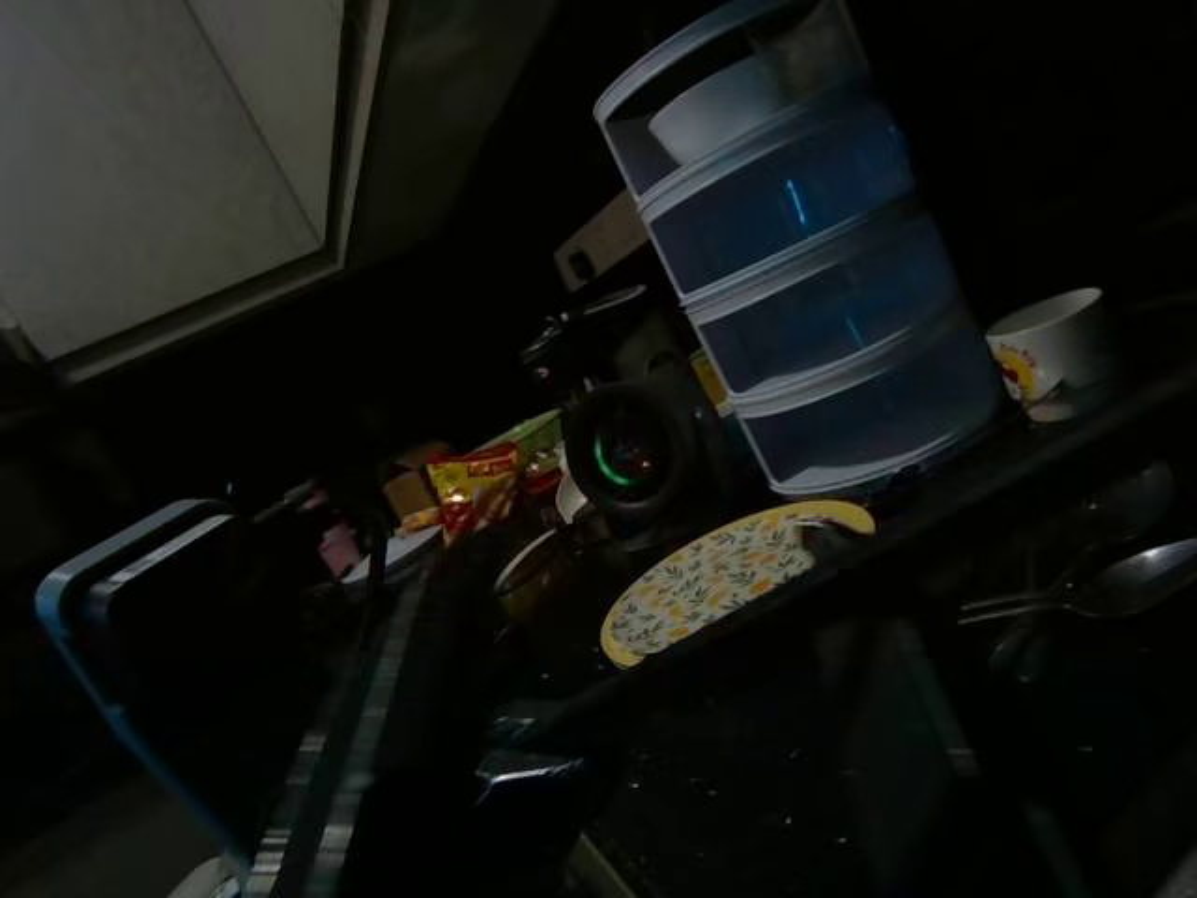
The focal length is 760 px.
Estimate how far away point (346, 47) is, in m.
0.685
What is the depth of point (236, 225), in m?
1.117
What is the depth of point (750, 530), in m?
0.589
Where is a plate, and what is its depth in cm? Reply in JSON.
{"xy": [750, 556], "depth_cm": 55.7}
